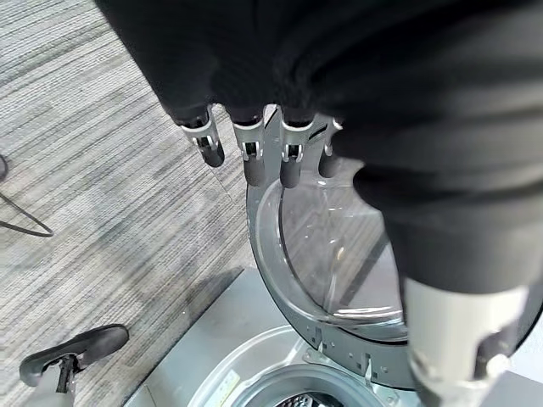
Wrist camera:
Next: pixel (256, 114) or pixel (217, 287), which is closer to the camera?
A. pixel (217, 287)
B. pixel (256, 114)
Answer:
B.
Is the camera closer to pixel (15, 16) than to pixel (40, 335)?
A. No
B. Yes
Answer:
B.
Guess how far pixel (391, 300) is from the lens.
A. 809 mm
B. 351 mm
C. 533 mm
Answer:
B.
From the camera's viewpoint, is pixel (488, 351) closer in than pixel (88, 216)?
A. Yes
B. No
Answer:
A.
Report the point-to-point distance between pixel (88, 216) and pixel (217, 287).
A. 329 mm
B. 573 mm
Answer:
A.
